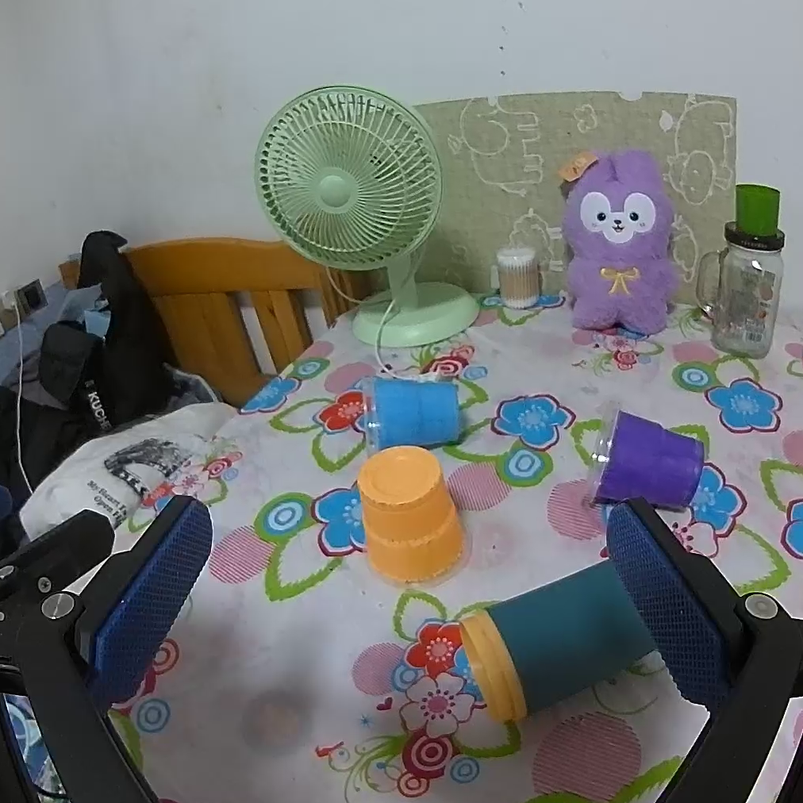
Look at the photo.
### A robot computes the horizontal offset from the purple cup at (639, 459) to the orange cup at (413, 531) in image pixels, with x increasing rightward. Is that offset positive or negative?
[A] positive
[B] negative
[B]

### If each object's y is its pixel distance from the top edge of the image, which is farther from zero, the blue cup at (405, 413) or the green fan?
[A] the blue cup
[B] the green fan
[A]

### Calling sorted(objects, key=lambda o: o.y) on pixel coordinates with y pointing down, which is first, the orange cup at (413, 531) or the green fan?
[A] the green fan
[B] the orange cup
[A]

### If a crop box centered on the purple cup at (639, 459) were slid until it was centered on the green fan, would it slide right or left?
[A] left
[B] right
[A]

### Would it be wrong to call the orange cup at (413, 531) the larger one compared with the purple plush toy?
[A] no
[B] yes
[B]

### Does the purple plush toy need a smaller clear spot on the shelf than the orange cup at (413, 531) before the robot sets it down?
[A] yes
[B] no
[B]

